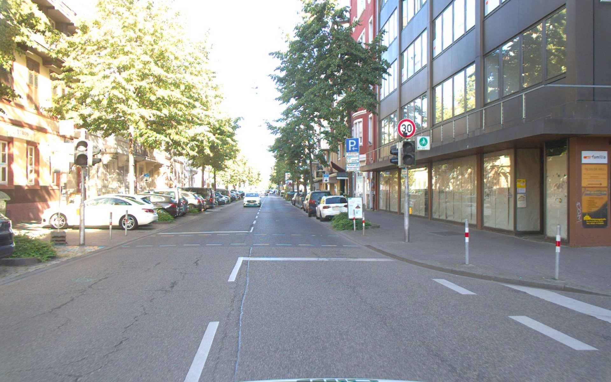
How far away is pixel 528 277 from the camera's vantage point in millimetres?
9640

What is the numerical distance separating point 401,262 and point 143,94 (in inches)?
735

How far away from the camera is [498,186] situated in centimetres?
1809

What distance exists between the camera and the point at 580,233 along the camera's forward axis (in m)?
13.4

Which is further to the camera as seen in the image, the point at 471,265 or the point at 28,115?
the point at 28,115

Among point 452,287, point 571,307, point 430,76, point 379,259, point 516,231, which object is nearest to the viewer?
point 571,307

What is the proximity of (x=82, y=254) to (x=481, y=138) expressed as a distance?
12.0 m

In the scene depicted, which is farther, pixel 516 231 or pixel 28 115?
pixel 28 115

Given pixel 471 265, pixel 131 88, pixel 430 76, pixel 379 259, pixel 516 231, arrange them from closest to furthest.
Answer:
pixel 471 265 → pixel 379 259 → pixel 516 231 → pixel 131 88 → pixel 430 76

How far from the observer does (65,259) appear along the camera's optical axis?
1228cm

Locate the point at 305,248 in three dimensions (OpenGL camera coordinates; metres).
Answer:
(-0.14, -1.69, -15.13)

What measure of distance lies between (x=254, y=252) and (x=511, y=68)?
491 inches

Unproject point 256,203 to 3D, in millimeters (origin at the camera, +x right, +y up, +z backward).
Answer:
(-5858, -1569, -55296)

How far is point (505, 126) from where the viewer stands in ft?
49.4

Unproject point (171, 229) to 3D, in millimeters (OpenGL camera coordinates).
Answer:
(-6336, -1821, -23345)

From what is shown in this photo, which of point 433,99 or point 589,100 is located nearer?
point 589,100

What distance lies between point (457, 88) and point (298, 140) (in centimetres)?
2538

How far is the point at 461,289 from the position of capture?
8603 millimetres

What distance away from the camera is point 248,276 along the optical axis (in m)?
9.84

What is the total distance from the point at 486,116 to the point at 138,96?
1819 centimetres

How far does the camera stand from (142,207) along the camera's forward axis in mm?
21930

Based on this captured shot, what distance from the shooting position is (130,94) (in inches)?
929

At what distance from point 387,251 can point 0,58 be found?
11.6m
